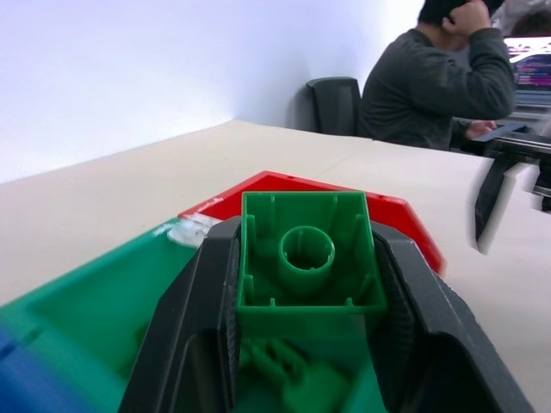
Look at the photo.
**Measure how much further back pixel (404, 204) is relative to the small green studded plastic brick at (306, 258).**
roughly 0.182 meters

